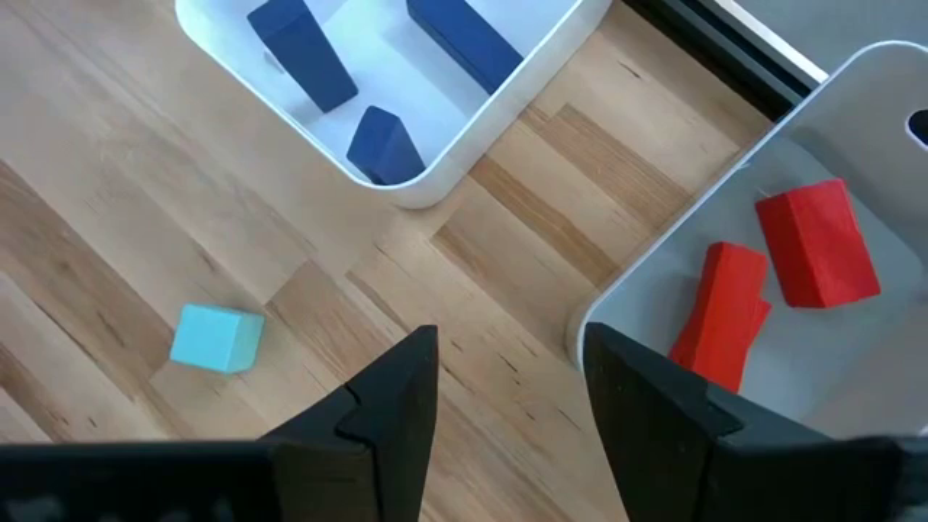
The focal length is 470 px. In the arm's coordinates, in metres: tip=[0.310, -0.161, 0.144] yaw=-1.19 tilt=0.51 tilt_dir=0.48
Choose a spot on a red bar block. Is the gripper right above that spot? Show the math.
Red bar block: at (817, 245)
Spot straight below the gripper: (508, 336)
Gap right in the picture ≈ 0.152 m
Gap up in the picture ≈ 0.045 m
Picture right, in the arm's axes = (cos(yaw), sin(yaw)) = (cos(-1.19), sin(-1.19)) = (0.372, -0.928)
Picture up, in the arm's axes = (-sin(yaw), cos(yaw)) = (0.928, 0.372)
Move = gap right × picture right + gap up × picture up = 0.152 × (0.372, -0.928) + 0.045 × (0.928, 0.372) = (0.098, -0.124) m
Target = tip + move = (0.310, -0.161) + (0.098, -0.124) = (0.408, -0.285) m
Distance to move = √(0.098² + (-0.124)²) = 0.158 m
Lined up (within 0.02 m)? 0.158 ≥ 0.02, so no
